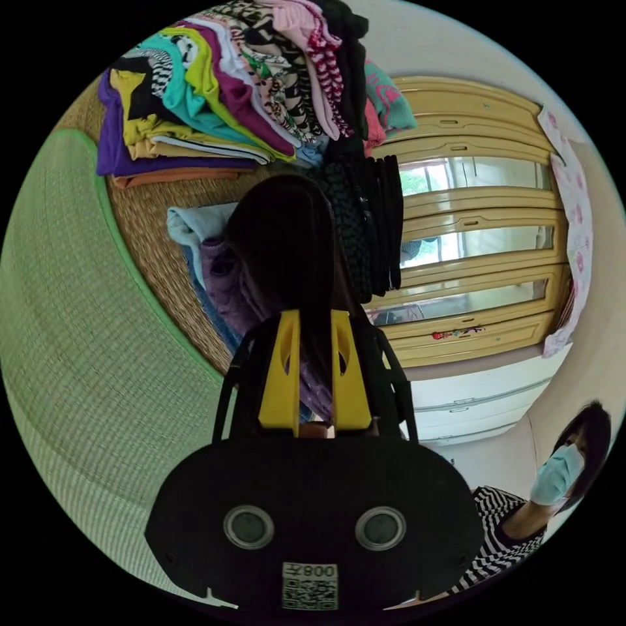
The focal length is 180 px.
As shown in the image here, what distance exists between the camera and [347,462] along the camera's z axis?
45 mm

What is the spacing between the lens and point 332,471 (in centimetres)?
4.3

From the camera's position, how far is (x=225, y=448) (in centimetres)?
4.7

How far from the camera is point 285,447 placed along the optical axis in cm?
4.9

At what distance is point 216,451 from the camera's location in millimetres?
46

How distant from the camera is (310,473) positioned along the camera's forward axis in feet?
0.14

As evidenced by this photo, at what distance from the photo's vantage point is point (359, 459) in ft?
0.15

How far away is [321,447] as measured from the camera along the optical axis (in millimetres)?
49
